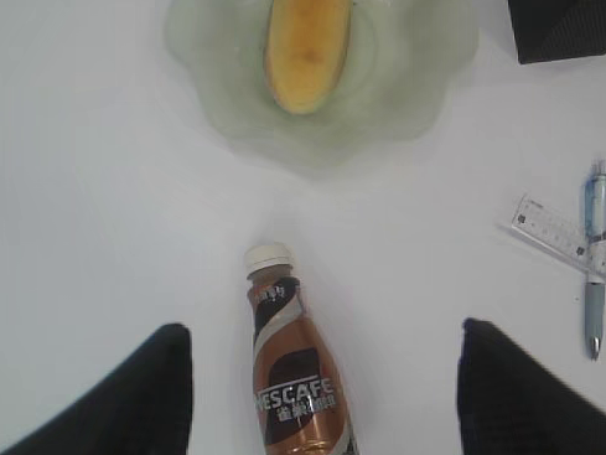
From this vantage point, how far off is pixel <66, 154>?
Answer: The depth is 462 mm.
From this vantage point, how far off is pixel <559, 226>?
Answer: The depth is 455 mm.
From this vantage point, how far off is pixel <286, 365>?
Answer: The depth is 392 mm.
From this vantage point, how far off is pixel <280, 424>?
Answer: The depth is 383 mm.
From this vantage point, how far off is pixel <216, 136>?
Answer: The depth is 466 mm.
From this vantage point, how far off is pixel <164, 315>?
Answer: The depth is 446 mm.
